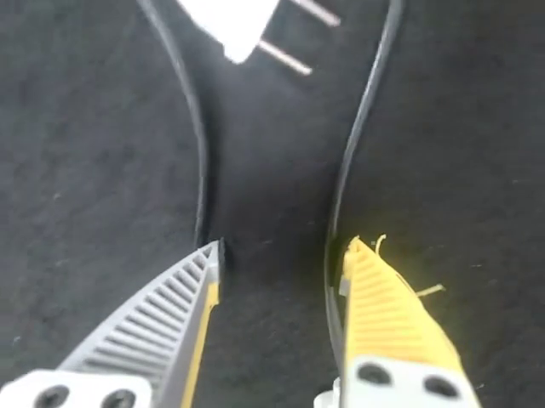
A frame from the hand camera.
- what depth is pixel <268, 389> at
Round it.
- 14 cm
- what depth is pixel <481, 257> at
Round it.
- 12 cm
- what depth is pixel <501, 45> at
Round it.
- 10 cm
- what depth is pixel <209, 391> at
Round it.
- 14 cm
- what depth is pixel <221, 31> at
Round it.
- 10 cm
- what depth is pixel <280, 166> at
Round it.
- 11 cm
